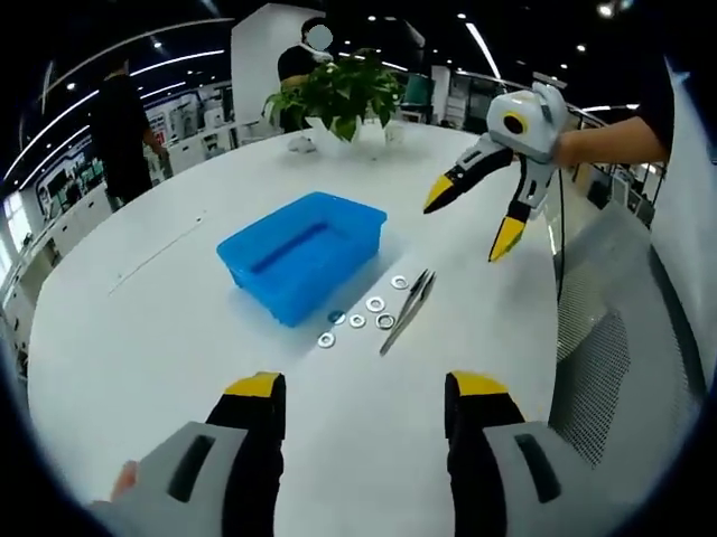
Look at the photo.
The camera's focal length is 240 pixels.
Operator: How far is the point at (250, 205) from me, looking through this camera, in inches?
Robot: 16.2 in
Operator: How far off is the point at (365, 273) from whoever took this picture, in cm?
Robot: 27.6 cm
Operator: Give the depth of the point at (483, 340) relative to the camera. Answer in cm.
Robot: 20.6 cm
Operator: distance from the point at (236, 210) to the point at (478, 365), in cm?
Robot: 45.3 cm
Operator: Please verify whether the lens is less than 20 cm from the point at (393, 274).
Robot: no
